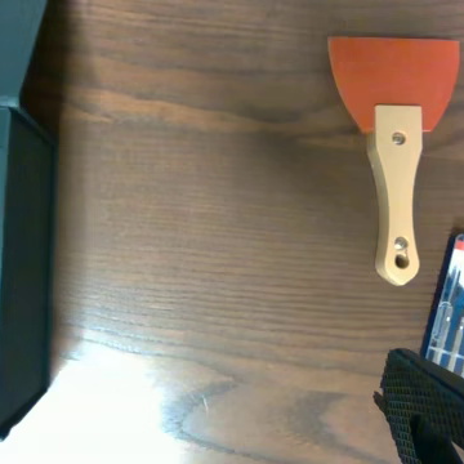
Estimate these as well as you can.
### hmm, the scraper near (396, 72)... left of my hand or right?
Right.

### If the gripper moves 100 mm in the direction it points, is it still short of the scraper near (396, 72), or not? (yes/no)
Yes.

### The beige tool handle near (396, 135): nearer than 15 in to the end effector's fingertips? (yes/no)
Yes.

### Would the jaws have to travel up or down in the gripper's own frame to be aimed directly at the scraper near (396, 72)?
Up.

